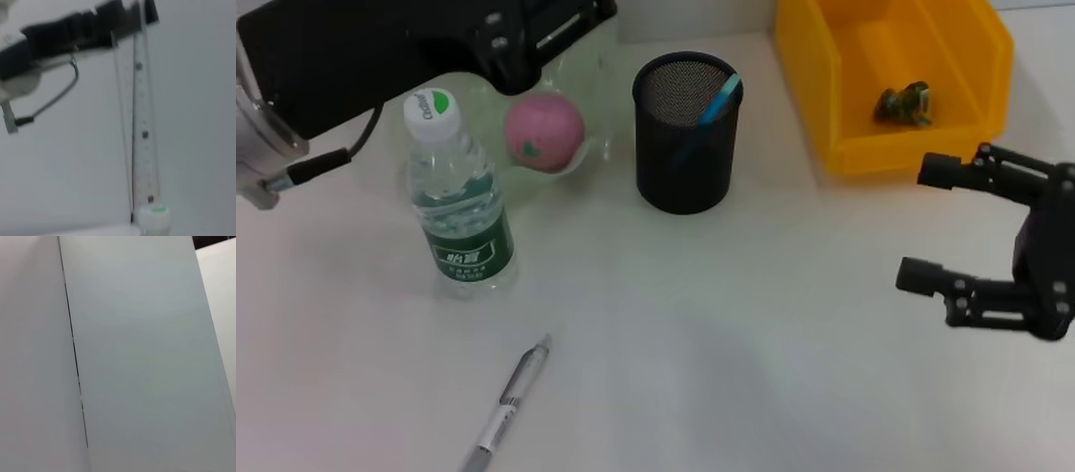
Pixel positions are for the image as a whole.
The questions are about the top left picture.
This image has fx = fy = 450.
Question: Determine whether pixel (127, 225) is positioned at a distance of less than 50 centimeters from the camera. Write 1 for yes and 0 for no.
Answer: 0

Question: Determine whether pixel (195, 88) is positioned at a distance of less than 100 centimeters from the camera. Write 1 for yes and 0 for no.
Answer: 1

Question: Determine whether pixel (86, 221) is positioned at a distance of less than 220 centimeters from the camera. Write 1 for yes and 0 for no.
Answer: 1

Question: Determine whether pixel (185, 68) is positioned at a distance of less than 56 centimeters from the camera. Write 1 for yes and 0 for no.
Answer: 0

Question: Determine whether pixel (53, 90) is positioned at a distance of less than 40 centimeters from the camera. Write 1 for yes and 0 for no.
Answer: 0

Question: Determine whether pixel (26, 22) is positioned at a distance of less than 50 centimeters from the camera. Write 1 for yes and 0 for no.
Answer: 0

